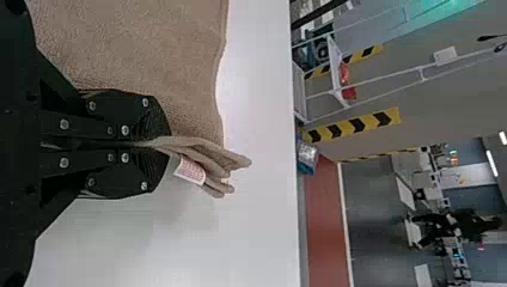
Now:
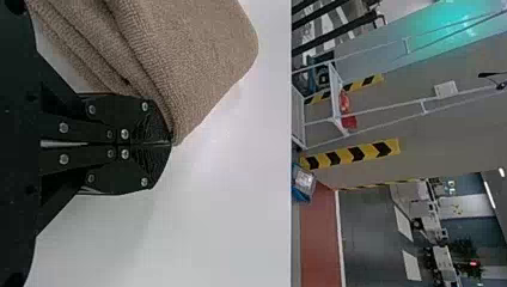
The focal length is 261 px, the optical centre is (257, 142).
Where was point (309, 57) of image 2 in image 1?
[307, 32]
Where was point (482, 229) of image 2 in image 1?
[484, 197]
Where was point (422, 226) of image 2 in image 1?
[424, 196]
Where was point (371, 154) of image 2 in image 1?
[371, 125]
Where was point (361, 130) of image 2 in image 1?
[362, 102]
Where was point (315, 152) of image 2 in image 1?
[316, 125]
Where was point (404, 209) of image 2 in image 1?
[407, 181]
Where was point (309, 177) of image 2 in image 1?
[311, 150]
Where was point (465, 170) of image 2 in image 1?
[466, 134]
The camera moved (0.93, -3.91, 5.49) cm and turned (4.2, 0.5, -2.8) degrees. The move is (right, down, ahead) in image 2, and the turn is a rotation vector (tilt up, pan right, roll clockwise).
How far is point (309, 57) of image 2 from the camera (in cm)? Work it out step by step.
Match in image 1: (307, 32)
Lens distortion: small
Corrected for the turn = (307, 32) rotated by (-4.2, -0.5, 2.8) degrees = (308, 56)
Shift in x = 308 − 309 = -1 px, too small to triangulate
Estimated depth ≈ 273.1 cm
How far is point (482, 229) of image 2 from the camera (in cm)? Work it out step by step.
Match in image 1: (484, 197)
Lens distortion: small
Corrected for the turn = (484, 197) rotated by (-4.2, -0.5, 2.8) degrees = (481, 228)
Shift in x = 481 − 482 = -1 px, too small to triangulate
Estimated depth ≈ 1011.9 cm
